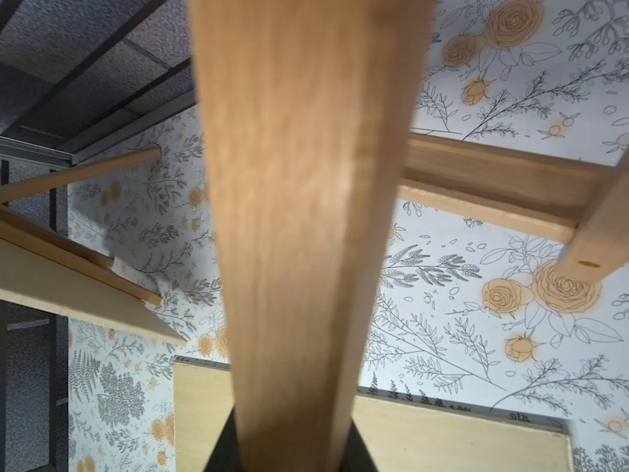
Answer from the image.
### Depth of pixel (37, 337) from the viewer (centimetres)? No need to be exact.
61 cm.

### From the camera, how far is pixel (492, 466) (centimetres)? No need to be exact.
26 cm.

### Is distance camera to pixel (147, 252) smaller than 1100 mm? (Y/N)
Y.

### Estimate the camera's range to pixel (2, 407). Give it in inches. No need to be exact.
22 in.

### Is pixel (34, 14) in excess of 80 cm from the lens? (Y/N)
N.

